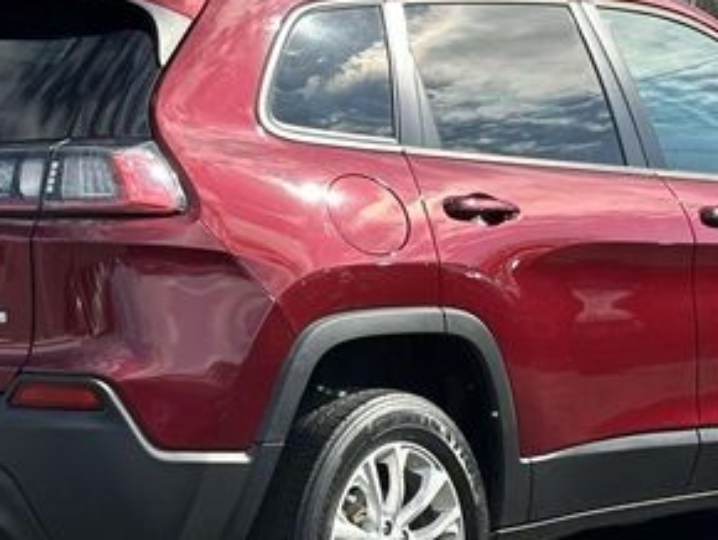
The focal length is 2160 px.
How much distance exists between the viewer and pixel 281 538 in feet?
15.9

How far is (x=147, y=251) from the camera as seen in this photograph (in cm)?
465

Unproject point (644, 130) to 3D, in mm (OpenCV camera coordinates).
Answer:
(787, -385, 5974)

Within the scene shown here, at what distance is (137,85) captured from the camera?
15.9 ft

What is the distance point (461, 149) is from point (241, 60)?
2.27 ft

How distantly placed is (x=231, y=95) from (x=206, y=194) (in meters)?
0.31

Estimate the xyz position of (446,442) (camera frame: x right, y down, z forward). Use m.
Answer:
(0.21, 0.41, 5.19)

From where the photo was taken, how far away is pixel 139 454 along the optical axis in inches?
182

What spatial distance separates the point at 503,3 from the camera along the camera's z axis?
5.80 meters

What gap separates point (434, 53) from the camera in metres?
5.53

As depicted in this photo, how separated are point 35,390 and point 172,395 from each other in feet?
0.95

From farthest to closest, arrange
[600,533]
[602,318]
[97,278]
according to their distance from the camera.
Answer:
[600,533] → [602,318] → [97,278]

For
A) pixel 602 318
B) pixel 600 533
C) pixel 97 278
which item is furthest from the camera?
pixel 600 533

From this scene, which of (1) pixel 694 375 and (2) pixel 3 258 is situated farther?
(1) pixel 694 375

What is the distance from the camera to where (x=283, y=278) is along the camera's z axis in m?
4.81

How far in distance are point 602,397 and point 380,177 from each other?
0.93m

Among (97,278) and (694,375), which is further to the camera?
(694,375)

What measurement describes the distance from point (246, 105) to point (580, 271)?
1.07 metres

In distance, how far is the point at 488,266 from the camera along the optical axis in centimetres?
528

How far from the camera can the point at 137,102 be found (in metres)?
4.81

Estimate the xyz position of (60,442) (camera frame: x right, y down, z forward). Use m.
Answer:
(-0.63, 0.36, 4.57)

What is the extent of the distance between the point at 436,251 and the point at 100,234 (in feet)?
2.98
